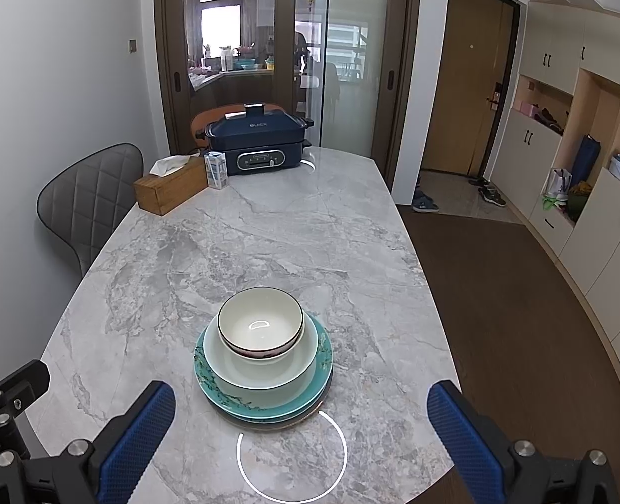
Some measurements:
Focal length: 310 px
The depth of the spot at x=426, y=213 is 7.7 ft.
The camera is separated from the spot at x=486, y=331 by 4.7 ft.
From the camera's viewpoint, the closer of the spot at x=525, y=129 and the spot at x=471, y=112 is the spot at x=525, y=129.
The distance from the spot at x=525, y=129 to the spot at x=471, y=112 is 2.0 ft.
The depth of the spot at x=306, y=307 is 1.8 ft.
The distance from the camera to the spot at x=362, y=370 is 1.5 ft.
The camera sees the spot at x=63, y=264 at a depth of 3.1 ft.
Taking depth into account, the spot at x=362, y=370 and the spot at x=306, y=307 are 0.5 ft apart.
